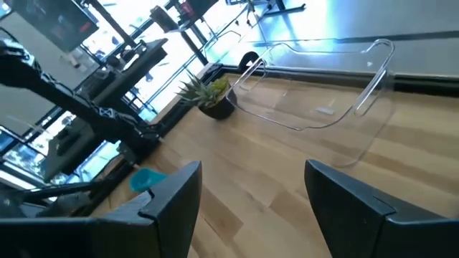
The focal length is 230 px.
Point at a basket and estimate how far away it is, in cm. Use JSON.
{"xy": [319, 92], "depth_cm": 47.8}
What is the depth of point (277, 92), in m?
0.56
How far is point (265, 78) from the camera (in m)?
0.64
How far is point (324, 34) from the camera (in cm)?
234.6
